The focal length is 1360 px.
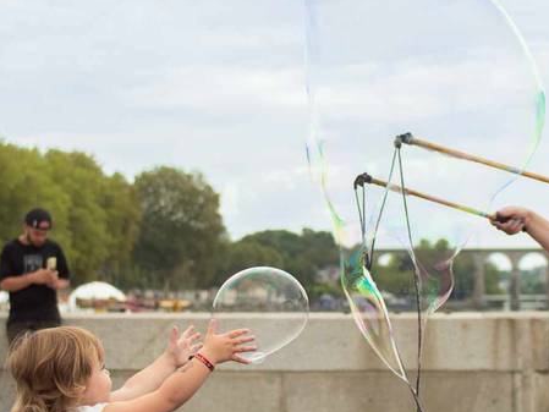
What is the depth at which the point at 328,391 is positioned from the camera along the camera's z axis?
1132 cm

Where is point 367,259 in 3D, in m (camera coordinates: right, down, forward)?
(0.31, 0.18, 4.55)

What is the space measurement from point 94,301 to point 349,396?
57502 millimetres

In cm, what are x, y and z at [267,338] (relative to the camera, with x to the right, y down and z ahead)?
(-2, 43, 448)

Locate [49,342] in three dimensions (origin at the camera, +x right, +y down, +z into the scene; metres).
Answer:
(-0.62, 0.38, 3.76)

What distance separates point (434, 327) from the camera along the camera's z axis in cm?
1112

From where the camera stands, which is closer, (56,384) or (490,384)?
(56,384)

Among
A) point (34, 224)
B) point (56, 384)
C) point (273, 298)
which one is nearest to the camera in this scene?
point (56, 384)

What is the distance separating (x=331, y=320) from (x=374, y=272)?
683 centimetres

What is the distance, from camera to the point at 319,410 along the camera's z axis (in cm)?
1133

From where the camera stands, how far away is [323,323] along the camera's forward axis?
11.4 meters

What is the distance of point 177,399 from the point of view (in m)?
3.69

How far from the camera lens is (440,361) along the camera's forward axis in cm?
1110

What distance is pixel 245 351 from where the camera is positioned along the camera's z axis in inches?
152

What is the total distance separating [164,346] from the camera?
1130 centimetres

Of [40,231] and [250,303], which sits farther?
[40,231]

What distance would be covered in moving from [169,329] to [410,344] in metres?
2.02

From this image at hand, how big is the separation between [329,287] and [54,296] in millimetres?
6254

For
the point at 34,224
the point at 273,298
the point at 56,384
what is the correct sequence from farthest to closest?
1. the point at 34,224
2. the point at 273,298
3. the point at 56,384

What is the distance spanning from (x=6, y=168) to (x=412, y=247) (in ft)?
219

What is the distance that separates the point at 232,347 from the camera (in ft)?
12.5

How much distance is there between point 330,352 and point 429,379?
848 mm

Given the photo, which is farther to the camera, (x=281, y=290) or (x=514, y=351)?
(x=514, y=351)
